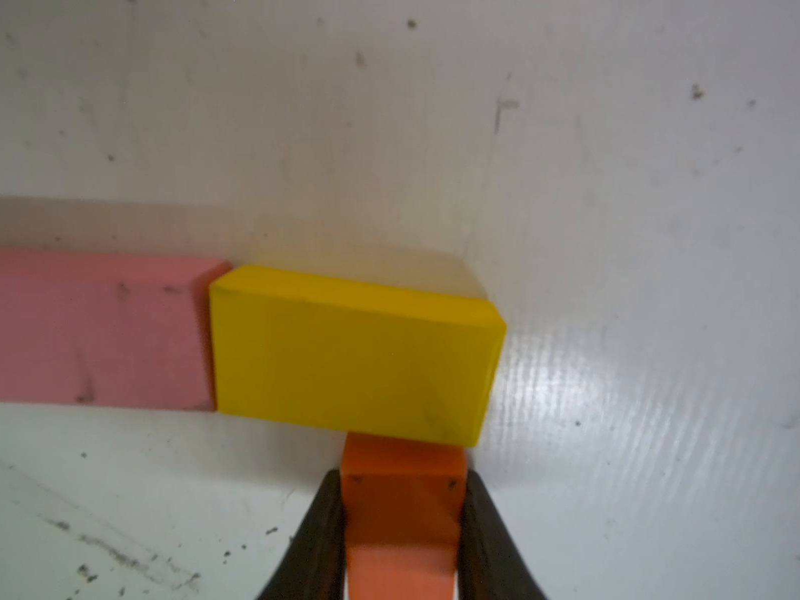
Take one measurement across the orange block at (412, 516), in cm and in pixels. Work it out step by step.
Physical size ≈ 2.7 cm
Edges: (345, 516), (460, 516)
Size in the image = 460 - 345 = 115 px
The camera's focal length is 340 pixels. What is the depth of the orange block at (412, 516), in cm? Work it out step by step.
Depth = focal length · physical size / size in the image = 340 · 2.7 / 115 = 8.0 cm
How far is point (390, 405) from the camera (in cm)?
7.1
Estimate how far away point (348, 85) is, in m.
0.064
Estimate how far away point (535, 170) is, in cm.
6.8
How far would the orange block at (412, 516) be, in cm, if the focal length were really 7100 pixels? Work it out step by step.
Depth = focal length · physical size / size in the image = 7100 · 2.7 / 115 = 166.7 cm
